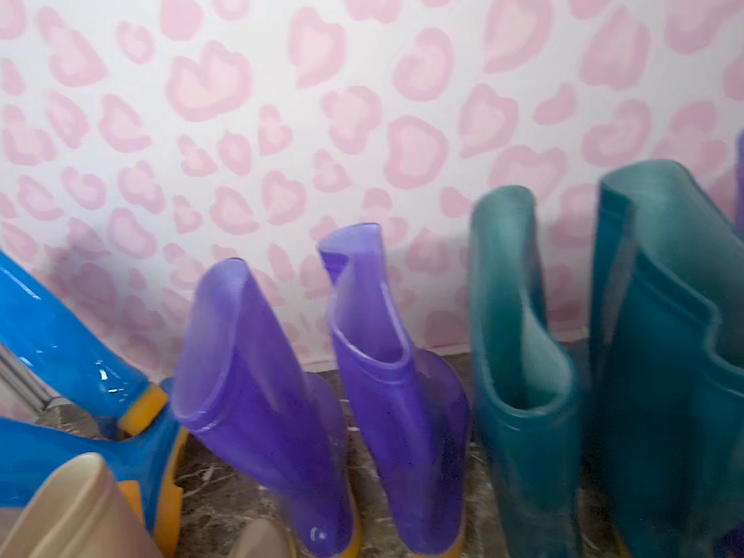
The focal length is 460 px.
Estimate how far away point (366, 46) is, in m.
0.443
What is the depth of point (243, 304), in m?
0.343
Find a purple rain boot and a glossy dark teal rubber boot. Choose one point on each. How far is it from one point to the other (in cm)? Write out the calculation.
Purple rain boot: pixel (405, 393), depth ~ 25.4 cm
Glossy dark teal rubber boot: pixel (515, 356), depth ~ 22.8 cm
Offset across the image ~ 5.3 cm
Depth offset = 25.4 - 22.8 = 2.6 cm
Straight-line distance = sqrt(offset across the image**2 + depth offset**2) = sqrt(5.3**2 + 2.6**2) = 5.9 cm
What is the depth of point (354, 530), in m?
0.452
